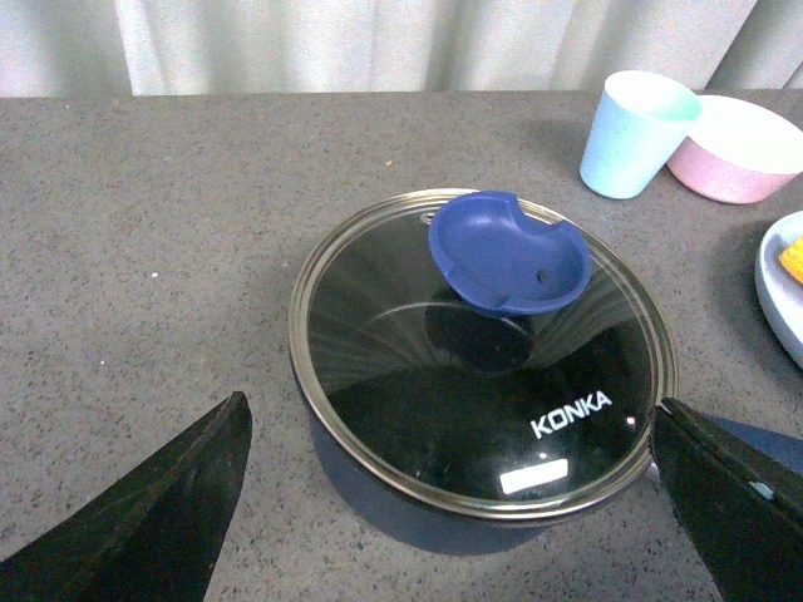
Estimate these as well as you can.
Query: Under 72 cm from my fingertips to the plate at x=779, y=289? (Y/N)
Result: Y
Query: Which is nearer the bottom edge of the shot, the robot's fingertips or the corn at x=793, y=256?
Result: the robot's fingertips
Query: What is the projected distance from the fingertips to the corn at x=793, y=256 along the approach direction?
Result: approximately 10.2 in
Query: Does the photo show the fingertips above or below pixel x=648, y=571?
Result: above
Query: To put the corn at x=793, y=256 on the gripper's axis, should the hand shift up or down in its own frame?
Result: down
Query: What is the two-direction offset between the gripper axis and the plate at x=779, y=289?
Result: right: 10.7 in, down: 4.0 in
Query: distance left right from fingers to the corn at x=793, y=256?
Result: right: 11.1 in
